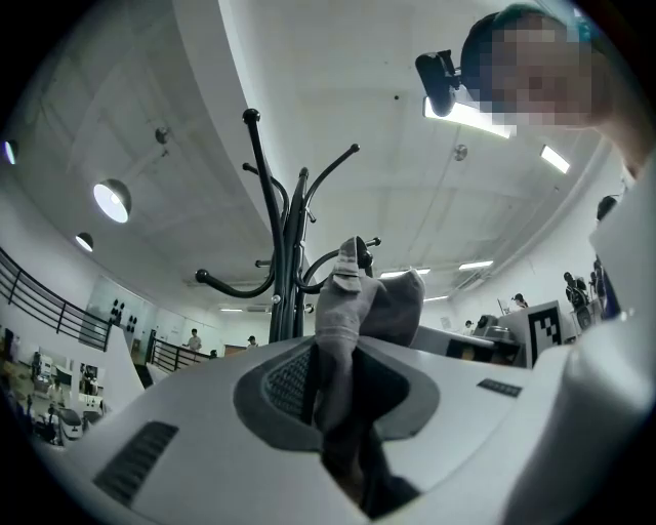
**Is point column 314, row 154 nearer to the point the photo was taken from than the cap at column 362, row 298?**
No.

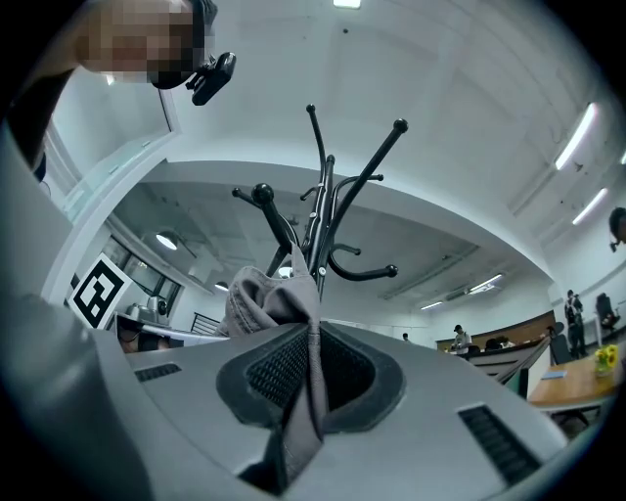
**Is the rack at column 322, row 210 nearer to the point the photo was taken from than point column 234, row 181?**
Yes.

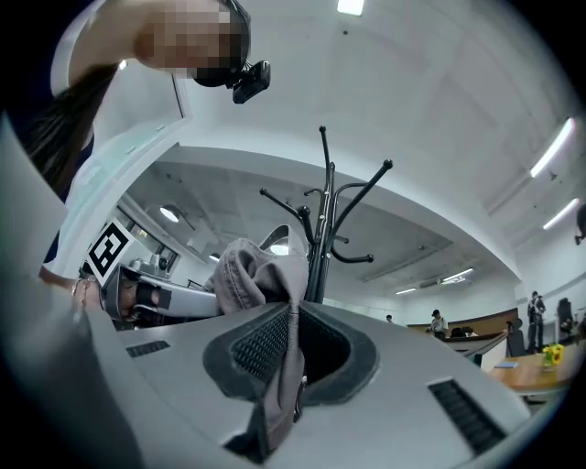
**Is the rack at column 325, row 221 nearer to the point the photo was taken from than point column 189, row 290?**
No.

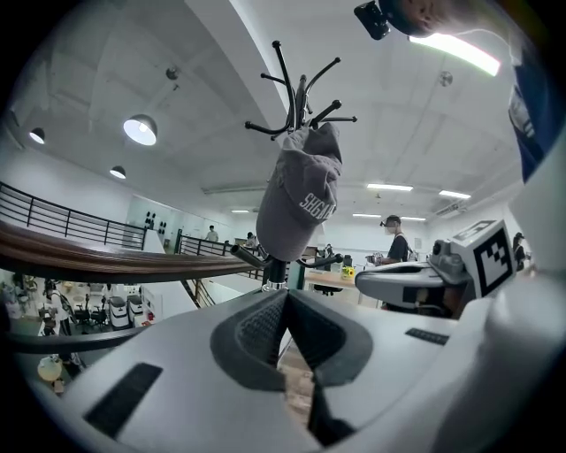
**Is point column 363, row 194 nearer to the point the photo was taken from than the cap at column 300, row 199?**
No.

